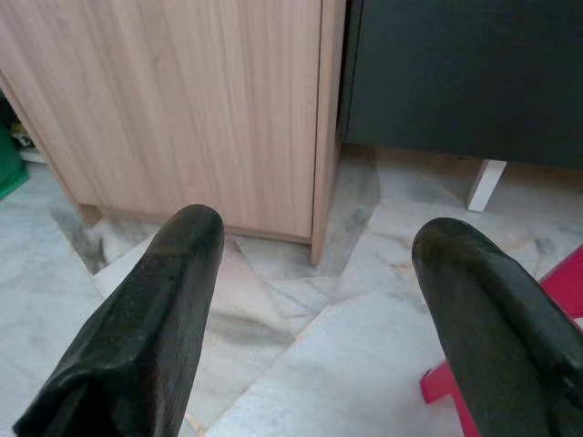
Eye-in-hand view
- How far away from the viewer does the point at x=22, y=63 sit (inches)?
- 23.8 in
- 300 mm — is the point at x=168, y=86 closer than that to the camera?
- No
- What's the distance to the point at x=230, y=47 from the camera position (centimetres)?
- 51.5 cm
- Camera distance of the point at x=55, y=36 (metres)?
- 0.559 m
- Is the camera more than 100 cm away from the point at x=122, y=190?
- No
